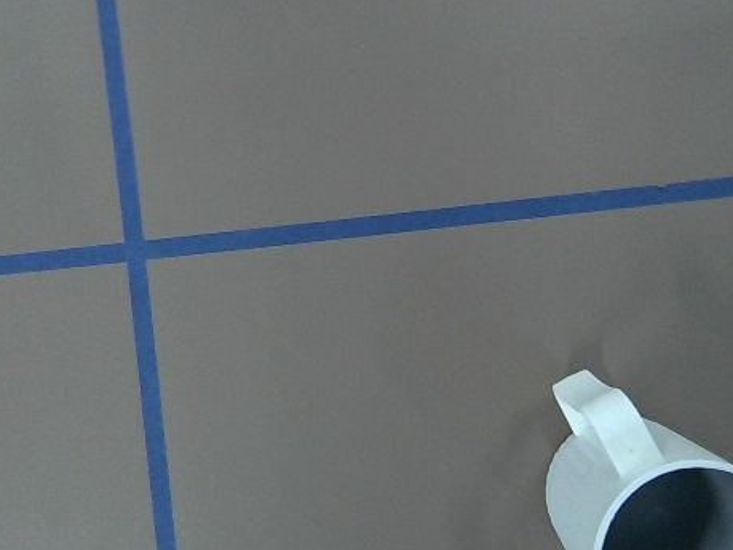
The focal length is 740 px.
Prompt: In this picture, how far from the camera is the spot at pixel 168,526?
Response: around 15.1 inches

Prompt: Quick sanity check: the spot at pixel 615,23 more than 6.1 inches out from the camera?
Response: yep

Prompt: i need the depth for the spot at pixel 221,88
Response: around 14.8 inches

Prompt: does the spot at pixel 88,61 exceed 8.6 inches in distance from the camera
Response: yep

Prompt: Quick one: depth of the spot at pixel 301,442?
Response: around 15.0 inches

